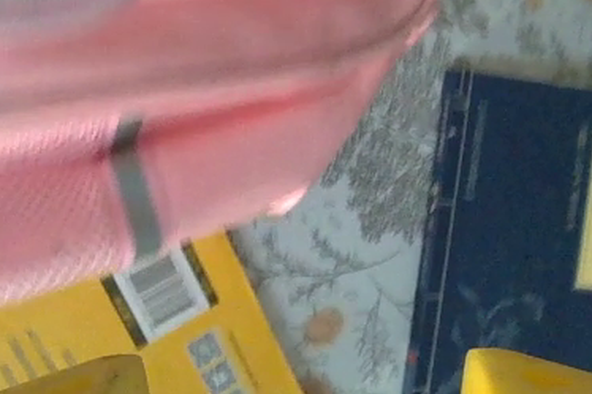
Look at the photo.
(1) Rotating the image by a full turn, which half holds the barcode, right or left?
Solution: Left.
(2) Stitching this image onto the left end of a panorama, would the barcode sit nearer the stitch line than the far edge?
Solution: No.
